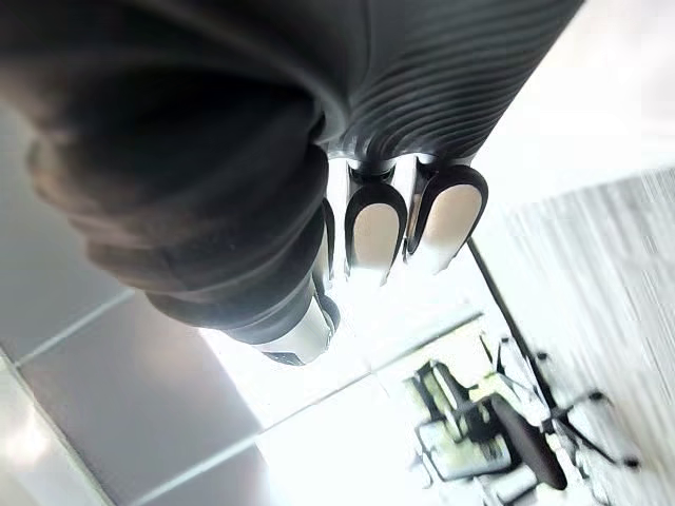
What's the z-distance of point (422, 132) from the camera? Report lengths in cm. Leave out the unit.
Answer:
7.8
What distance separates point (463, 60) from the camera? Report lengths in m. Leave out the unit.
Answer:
0.063
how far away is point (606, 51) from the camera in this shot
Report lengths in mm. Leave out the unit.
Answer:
143
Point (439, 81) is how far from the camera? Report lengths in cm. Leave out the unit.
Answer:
6.6
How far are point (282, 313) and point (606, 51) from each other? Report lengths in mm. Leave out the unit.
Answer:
188
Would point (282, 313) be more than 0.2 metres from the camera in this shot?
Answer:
No
